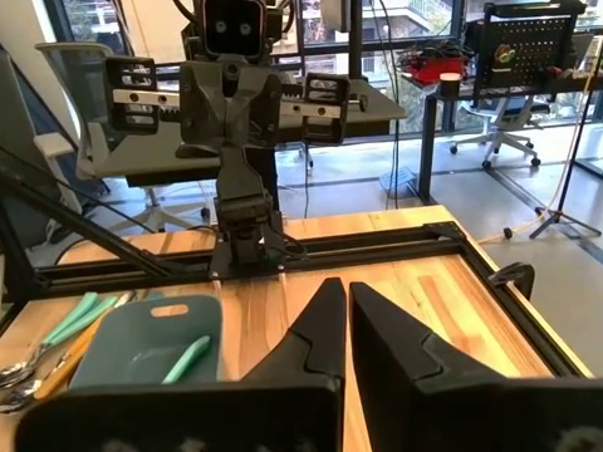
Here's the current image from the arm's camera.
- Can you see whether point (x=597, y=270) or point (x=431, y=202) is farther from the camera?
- Point (x=431, y=202).
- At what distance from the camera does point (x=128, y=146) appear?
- 46.2in.
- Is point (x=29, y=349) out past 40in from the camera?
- No.
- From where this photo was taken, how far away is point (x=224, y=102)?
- 11.1in.
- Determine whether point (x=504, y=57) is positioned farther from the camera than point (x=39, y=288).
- Yes.
